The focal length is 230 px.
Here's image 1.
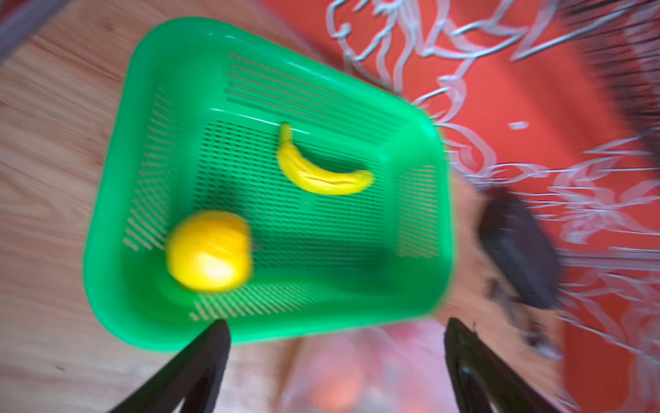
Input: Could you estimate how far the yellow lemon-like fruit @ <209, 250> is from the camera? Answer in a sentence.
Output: Along the camera's viewing axis, the yellow lemon-like fruit @ <209, 250> is 20.0 cm out.
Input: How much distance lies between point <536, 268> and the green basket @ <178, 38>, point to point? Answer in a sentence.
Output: The distance separating point <536, 268> and the green basket @ <178, 38> is roughly 68.4 cm.
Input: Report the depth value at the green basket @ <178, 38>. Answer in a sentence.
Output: The distance between the lens and the green basket @ <178, 38> is 20.1 cm.
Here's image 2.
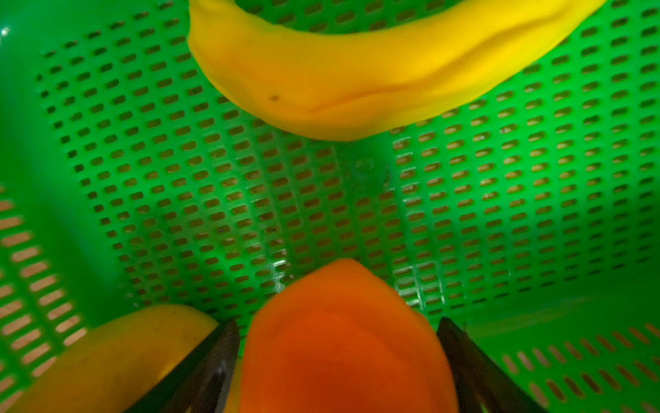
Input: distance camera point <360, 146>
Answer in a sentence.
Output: Point <360, 146> has a depth from the camera of 11.0 cm.
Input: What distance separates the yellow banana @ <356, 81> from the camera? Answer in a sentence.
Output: Measured from the camera, the yellow banana @ <356, 81> is 7.7 cm away.
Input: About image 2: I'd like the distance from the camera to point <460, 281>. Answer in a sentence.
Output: The scene depth at point <460, 281> is 12.4 cm.
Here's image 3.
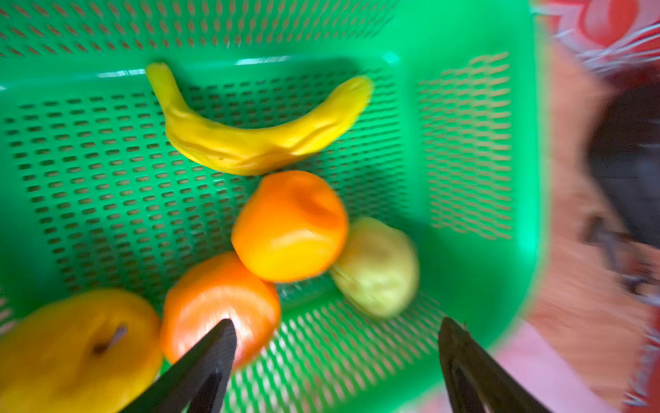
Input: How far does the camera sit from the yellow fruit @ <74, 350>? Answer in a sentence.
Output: The image puts the yellow fruit @ <74, 350> at a depth of 12.2 cm.
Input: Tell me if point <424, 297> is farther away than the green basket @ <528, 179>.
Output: yes
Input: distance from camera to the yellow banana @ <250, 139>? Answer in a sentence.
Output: The range from the camera to the yellow banana @ <250, 139> is 15.5 cm.
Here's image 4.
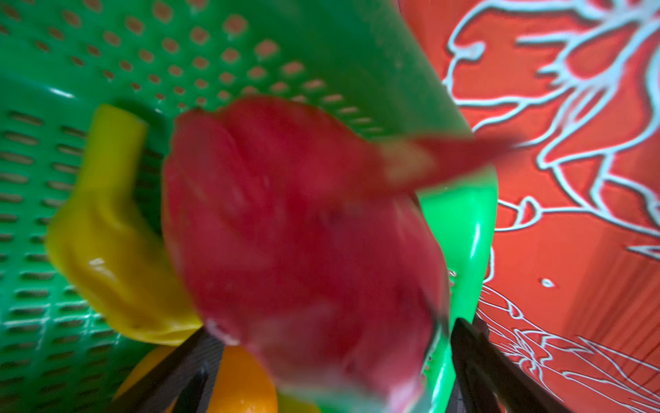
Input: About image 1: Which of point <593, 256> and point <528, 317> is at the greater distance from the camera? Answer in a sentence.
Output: In terms of distance to the camera, between point <593, 256> and point <528, 317> the larger belongs to point <593, 256>.
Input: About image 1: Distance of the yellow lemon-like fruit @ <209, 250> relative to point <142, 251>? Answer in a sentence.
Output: Going straight from point <142, 251> to the yellow lemon-like fruit @ <209, 250> covers 5.1 cm.
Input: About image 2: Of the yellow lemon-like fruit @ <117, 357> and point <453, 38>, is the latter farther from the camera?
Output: no
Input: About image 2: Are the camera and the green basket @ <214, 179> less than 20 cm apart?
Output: yes
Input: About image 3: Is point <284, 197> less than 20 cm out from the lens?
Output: yes
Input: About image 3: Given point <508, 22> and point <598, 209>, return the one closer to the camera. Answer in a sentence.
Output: Between point <508, 22> and point <598, 209>, the one that comes first in depth is point <508, 22>.
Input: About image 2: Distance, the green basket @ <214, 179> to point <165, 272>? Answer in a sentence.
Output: The vector from the green basket @ <214, 179> to point <165, 272> has a length of 5.9 cm.
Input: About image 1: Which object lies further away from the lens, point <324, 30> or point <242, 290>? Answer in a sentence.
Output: Ranking point <324, 30> and point <242, 290> by depth, the farther comes out as point <324, 30>.
